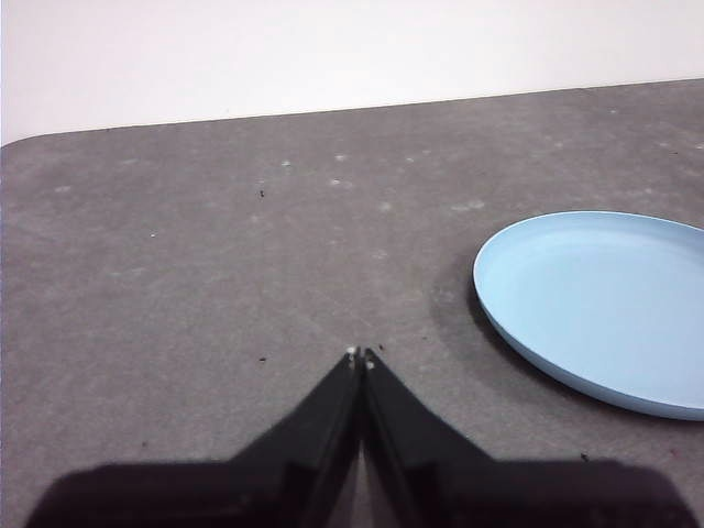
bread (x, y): bread not visible
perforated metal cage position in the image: not found
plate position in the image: (601, 306)
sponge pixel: not in this picture
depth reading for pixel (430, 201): 48.3 cm
